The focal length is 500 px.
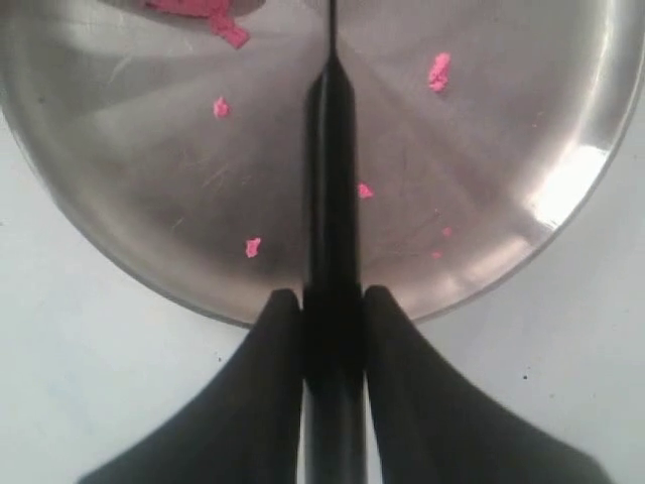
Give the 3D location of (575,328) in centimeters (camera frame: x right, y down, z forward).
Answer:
(12.1, 5.1, 23.8)

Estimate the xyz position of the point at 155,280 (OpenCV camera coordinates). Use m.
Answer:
(-0.065, 0.024, 0.194)

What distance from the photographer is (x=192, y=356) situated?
8.63 inches

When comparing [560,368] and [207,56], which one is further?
[560,368]

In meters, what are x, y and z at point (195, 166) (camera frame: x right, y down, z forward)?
(-0.049, -0.021, 0.192)

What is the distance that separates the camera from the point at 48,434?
0.217 meters

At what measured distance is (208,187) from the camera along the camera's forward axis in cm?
19.3

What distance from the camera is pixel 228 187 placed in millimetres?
194

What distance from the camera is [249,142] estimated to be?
193 millimetres

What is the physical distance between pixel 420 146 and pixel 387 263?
50 mm

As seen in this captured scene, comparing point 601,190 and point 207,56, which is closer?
point 207,56

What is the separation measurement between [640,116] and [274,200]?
0.169m

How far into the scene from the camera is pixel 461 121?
20.1cm

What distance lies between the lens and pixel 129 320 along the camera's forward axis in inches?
8.44

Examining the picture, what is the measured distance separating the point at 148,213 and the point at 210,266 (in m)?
0.031

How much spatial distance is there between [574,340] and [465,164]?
10.7 centimetres

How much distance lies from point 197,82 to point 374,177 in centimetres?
7.8

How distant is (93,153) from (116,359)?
3.53 inches

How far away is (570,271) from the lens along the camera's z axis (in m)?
0.234

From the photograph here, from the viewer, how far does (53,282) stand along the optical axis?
0.687 feet

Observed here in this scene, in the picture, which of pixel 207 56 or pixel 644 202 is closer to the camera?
pixel 207 56
